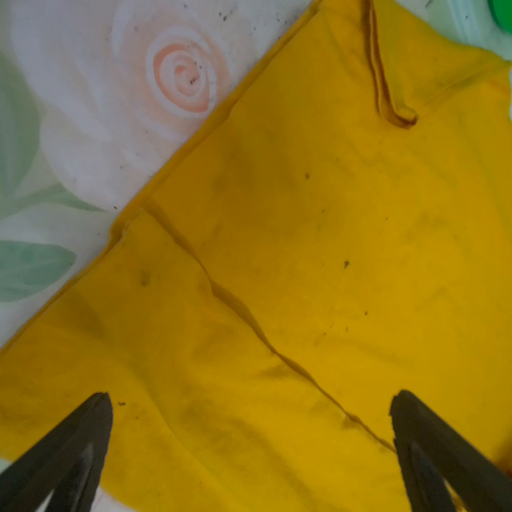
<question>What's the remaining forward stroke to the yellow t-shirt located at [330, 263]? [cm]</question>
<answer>about 8.2 centimeters</answer>
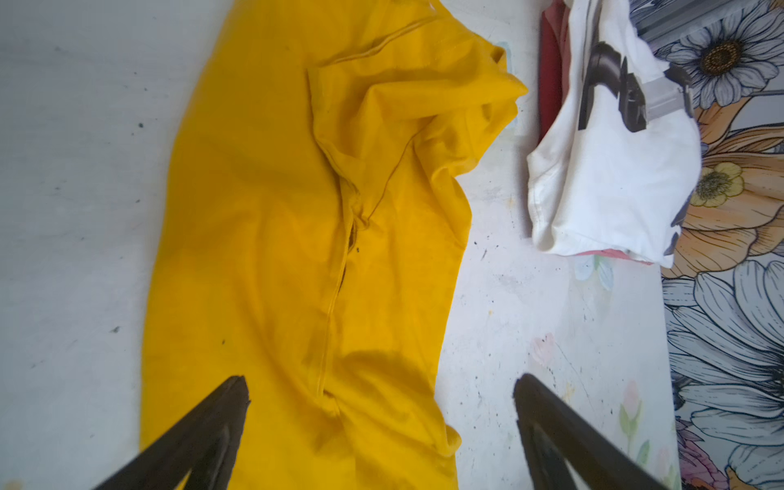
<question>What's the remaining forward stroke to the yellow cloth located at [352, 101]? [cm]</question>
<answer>about 14.0 centimeters</answer>
